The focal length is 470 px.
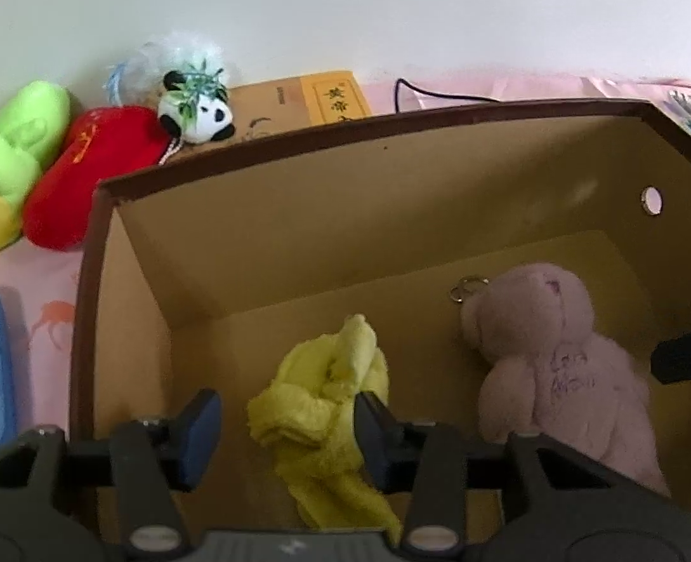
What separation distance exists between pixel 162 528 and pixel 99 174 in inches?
12.17

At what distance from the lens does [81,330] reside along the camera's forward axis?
13.9cm

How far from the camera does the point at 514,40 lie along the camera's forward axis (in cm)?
44.2

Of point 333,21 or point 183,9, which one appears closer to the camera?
point 183,9

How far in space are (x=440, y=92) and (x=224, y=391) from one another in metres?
0.359

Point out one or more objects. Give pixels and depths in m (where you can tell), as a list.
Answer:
- red plush (85, 169): 0.299 m
- pink teddy bear (561, 366): 0.196 m
- green-yellow plush (3, 169): 0.272 m
- yellow soft toy (333, 404)
- brown book (301, 102): 0.406 m
- small panda (200, 108): 0.350 m

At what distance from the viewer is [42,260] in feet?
1.033

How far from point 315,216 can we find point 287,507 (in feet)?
0.455

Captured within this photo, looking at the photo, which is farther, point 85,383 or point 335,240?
point 335,240

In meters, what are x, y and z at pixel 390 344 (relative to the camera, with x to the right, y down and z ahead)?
(0.024, 0.034, 0.252)

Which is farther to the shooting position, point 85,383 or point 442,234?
point 442,234

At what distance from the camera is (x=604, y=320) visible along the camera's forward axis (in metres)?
0.257

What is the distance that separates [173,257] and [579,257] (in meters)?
0.249

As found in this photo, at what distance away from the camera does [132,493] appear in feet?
0.215

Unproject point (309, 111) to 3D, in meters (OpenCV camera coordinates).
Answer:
(-0.029, -0.149, 0.396)

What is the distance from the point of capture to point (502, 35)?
43.7 cm

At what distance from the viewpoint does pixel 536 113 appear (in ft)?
0.747

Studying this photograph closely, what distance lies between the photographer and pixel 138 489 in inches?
2.62
